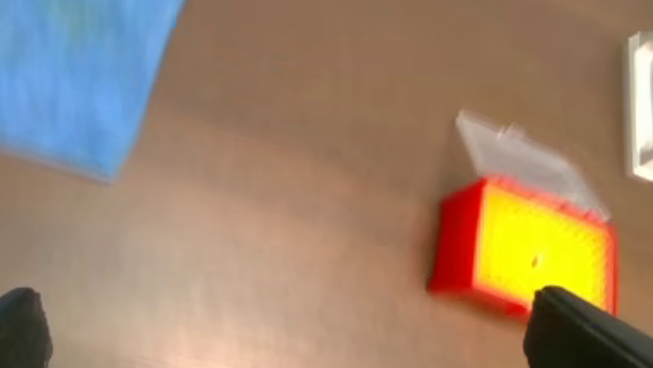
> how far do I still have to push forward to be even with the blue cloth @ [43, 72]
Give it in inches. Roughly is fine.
~11 inches
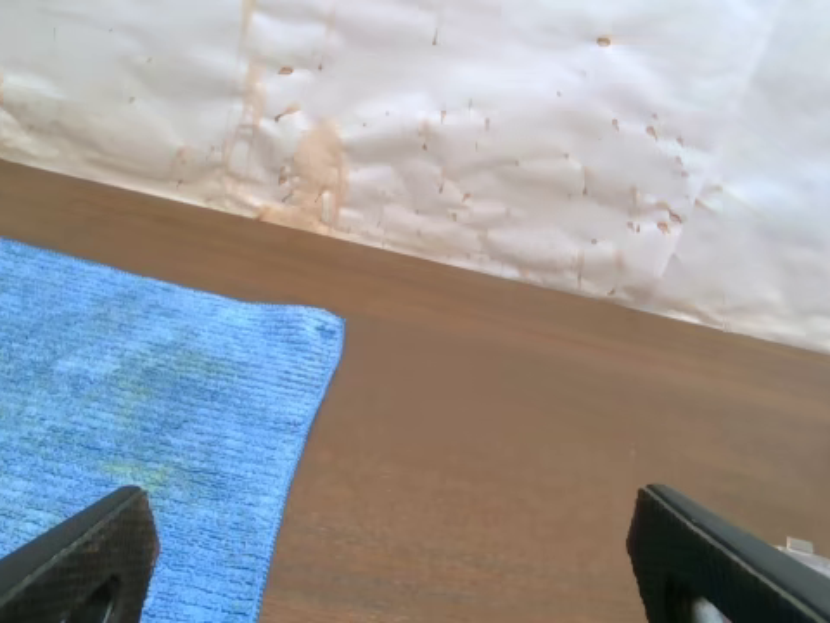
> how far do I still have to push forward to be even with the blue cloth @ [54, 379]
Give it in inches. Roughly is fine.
~8 inches
